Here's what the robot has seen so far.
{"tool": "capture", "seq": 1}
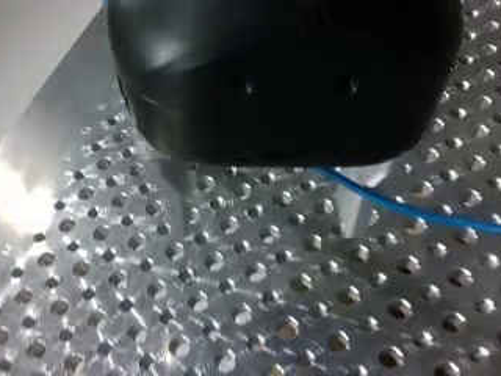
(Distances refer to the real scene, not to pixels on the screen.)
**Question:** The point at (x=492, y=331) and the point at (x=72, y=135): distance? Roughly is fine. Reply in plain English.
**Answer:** The distance of the point at (x=492, y=331) from the point at (x=72, y=135) is about 23 cm.

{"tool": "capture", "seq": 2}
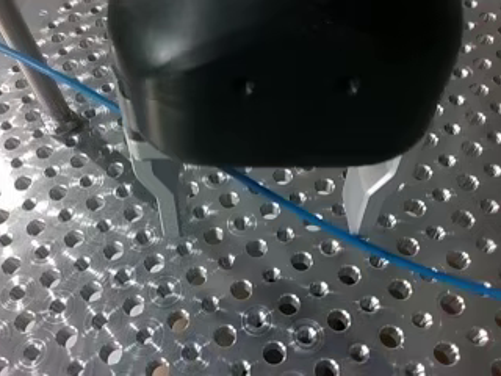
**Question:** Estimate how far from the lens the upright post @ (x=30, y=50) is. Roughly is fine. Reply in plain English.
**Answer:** From the viewpoint of this photo, the upright post @ (x=30, y=50) is 21 cm away.

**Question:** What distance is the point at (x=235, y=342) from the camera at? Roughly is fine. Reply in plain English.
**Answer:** The z-distance from the camera to the point at (x=235, y=342) is 18 cm.

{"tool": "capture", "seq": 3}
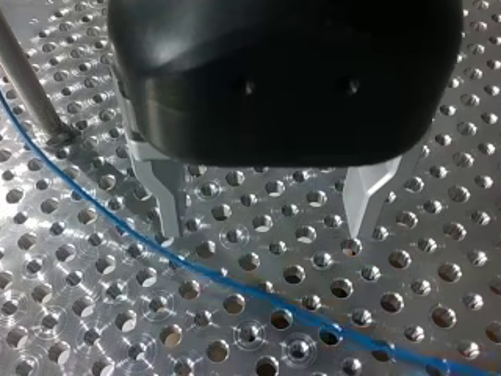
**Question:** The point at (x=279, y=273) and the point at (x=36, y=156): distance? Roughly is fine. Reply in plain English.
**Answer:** Between the point at (x=279, y=273) and the point at (x=36, y=156), the distance is 14 cm.

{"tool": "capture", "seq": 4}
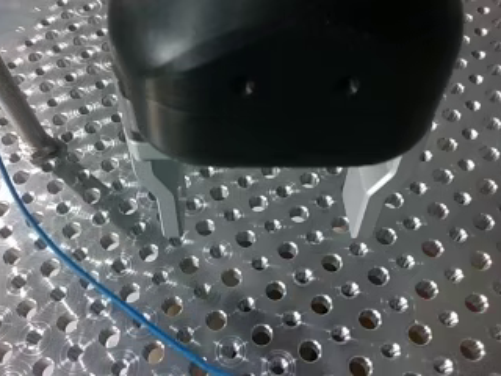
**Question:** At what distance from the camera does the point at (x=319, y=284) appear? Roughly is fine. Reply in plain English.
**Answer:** The point at (x=319, y=284) lies at roughly 21 cm from the camera.

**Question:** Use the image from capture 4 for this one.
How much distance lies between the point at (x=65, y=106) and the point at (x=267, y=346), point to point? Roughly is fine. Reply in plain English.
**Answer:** The point at (x=65, y=106) and the point at (x=267, y=346) sit about 17 cm from each other.

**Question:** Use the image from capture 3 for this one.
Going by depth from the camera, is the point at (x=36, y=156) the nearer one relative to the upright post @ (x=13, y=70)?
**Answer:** no

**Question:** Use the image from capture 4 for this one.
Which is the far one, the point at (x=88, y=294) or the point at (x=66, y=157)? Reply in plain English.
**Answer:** Between the point at (x=88, y=294) and the point at (x=66, y=157), the one lying at greater depth is the point at (x=66, y=157).

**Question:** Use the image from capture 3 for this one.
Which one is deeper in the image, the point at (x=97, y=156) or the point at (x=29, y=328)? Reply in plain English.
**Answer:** Of the two, the point at (x=29, y=328) and the point at (x=97, y=156), the farther is the point at (x=97, y=156).

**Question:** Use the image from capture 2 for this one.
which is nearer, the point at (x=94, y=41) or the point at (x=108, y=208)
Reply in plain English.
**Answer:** Between the point at (x=94, y=41) and the point at (x=108, y=208), the one closer to the camera is the point at (x=108, y=208).

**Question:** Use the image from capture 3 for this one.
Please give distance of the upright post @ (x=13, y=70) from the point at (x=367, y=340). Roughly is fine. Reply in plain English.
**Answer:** The 3D distance between the upright post @ (x=13, y=70) and the point at (x=367, y=340) comes to 19 cm.

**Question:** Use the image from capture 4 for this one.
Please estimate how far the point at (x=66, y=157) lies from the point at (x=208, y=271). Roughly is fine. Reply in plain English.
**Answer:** The point at (x=66, y=157) and the point at (x=208, y=271) are 10 cm apart.

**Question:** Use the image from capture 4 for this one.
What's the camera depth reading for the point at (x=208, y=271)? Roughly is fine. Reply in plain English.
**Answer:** From where the picture was taken, the point at (x=208, y=271) is about 21 cm away.

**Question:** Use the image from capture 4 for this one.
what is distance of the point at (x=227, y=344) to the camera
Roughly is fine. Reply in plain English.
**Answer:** The distance between the lens and the point at (x=227, y=344) is 19 cm.

